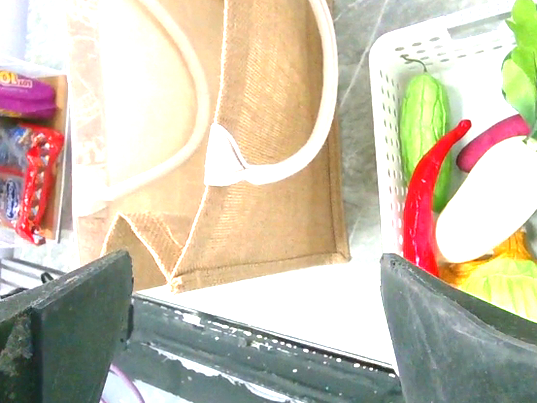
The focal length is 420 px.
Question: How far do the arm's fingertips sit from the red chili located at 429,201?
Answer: roughly 10.1 in

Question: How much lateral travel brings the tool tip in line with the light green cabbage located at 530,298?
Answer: About 7.0 in right, I think.

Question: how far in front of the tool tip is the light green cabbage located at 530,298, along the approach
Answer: I'd say 2.0 in.

